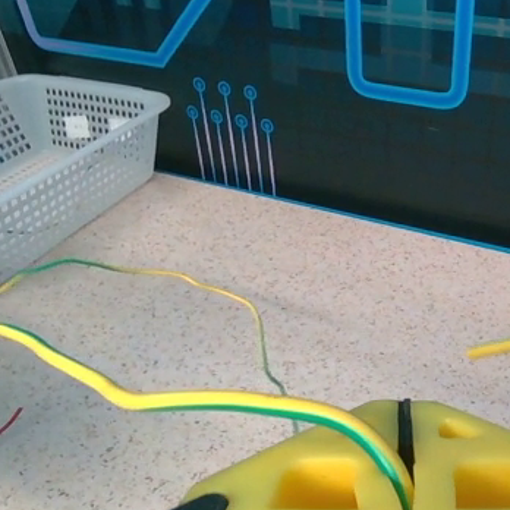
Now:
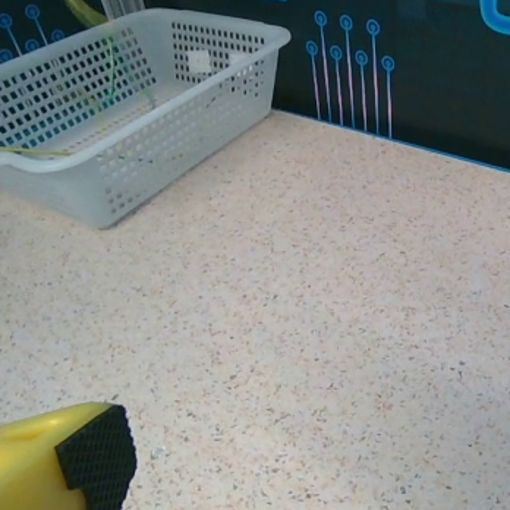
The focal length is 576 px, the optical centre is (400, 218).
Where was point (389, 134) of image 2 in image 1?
[272, 192]
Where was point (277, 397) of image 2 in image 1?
[156, 465]
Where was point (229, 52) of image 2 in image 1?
[108, 117]
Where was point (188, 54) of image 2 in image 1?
[65, 120]
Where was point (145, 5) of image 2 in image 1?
[17, 71]
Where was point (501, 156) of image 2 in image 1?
[379, 209]
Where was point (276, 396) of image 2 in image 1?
[155, 464]
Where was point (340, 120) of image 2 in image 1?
[225, 181]
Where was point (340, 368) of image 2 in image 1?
[221, 429]
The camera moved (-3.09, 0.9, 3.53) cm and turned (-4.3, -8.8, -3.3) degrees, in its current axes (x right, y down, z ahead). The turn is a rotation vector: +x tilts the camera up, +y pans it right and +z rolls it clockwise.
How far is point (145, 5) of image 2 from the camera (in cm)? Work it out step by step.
Match in image 1: (17, 71)
Lens distortion: too large to triangulate
Estimated depth: about 82.1 cm
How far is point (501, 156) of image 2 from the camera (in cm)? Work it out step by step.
Match in image 1: (379, 209)
Lens distortion: small
Corrected for the turn = (379, 209) rotated by (4.3, 8.8, 3.3) degrees = (470, 167)
Shift in x = 470 - 501 = -31 px
Pixels from centre = 470 - 400 = 70 px
Depth = (focal length * move right - pixels from centre * move ahead) / shift = (576 * (-3.09) - 70 * 3.53) / (-31) = (-1779.84 - 247.1) / (-31) = -2026.94 / (-31) = 65.4 cm
